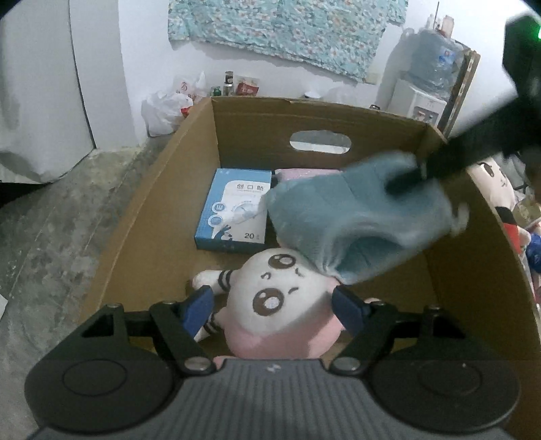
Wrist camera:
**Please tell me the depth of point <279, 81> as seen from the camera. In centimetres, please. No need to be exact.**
approximately 138 centimetres

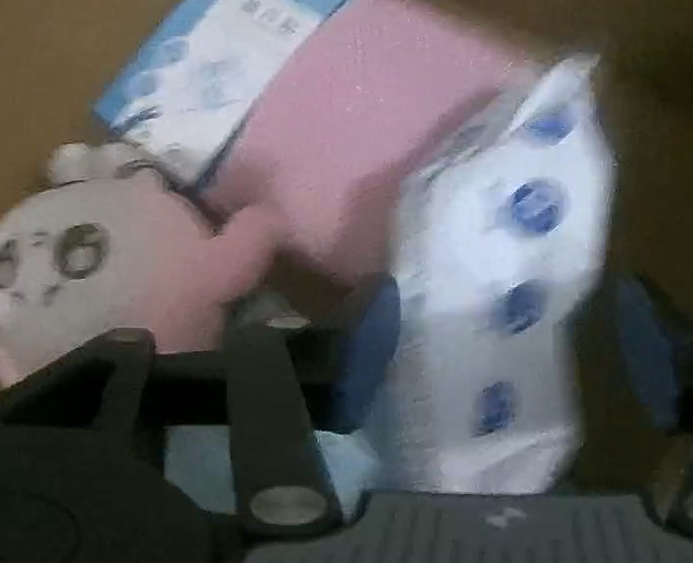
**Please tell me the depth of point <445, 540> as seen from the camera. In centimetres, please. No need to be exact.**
approximately 6 centimetres

